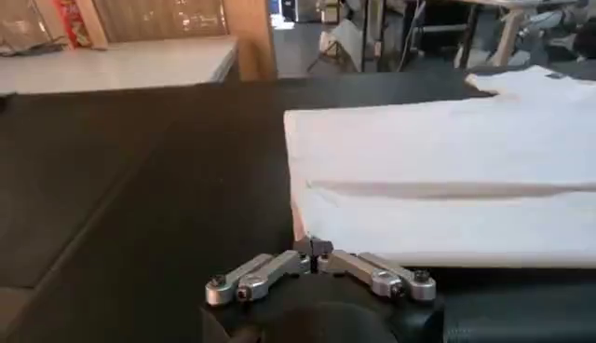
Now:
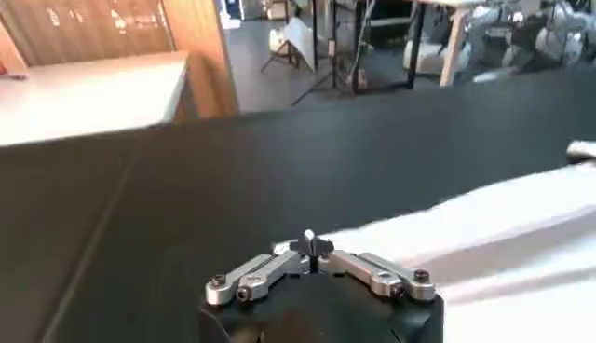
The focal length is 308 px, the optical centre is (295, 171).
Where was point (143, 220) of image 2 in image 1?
[183, 141]
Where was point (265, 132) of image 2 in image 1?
[292, 93]
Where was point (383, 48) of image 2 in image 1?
[435, 54]
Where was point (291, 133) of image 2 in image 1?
[313, 95]
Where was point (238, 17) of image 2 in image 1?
[293, 19]
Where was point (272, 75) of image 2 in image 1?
[318, 73]
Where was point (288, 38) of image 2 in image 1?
[337, 39]
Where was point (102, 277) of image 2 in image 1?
[149, 170]
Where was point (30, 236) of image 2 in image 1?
[101, 144]
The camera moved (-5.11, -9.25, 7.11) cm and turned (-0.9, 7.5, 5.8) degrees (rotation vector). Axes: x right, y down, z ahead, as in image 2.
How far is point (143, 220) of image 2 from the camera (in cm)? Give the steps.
Same point in image 1: (183, 141)
Lens distortion: small
With the camera's turn undone = (183, 141) rotated by (0.9, -7.5, -5.8) degrees = (132, 148)
Disparity in y = 148 − 220 = -72 px
Pixels from centre = 148 − 171 = -23 px
Depth = (focal length × move down − pixels from centre × move ahead) ÷ disparity = (308 × (-9.25) − (-23) × 7.11) ÷ (-72) = (-2849 − (-163.53)) ÷ (-72) = -2685.47 ÷ (-72) = 37.3 cm
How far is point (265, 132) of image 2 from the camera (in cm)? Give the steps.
Same point in image 1: (292, 93)
Lens distortion: small
With the camera's turn undone = (292, 93) rotated by (0.9, -7.5, -5.8) degrees = (243, 90)
Disparity in y = 90 − 132 = -42 px
Pixels from centre = 90 − 171 = -81 px
Depth = (focal length × move down − pixels from centre × move ahead) ÷ disparity = (308 × (-9.25) − (-81) × 7.11) ÷ (-42) = (-2849 − (-575.91)) ÷ (-42) = -2273.09 ÷ (-42) = 54.1 cm
